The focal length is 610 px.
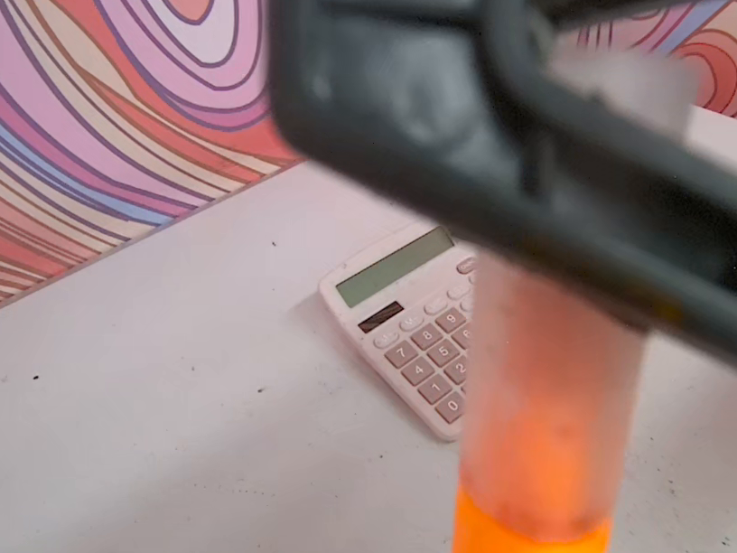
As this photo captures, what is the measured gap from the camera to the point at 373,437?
0.379 meters

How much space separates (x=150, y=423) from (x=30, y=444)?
72mm

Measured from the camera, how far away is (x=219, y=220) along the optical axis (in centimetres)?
58.5

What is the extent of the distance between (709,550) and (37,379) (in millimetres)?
443

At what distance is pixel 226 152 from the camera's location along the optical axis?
64.0 cm

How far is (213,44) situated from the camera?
600 millimetres

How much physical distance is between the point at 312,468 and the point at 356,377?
0.229 feet

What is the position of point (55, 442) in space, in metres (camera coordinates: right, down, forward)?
(-0.189, 0.099, 0.419)

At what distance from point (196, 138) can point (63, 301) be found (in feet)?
0.601

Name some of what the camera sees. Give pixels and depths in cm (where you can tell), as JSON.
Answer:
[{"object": "table", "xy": [84, 488], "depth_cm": 38.9}, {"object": "cloudy pale-pink cap", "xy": [546, 396]}]

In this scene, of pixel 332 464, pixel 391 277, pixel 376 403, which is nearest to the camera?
pixel 332 464

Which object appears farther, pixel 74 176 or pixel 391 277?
pixel 74 176

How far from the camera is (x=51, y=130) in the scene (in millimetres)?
550

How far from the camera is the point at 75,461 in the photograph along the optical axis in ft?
1.328

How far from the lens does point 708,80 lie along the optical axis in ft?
2.230

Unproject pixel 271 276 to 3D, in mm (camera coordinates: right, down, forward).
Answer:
(-72, 1, 514)

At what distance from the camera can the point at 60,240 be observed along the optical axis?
0.581 meters

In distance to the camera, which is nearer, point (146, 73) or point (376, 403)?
point (376, 403)
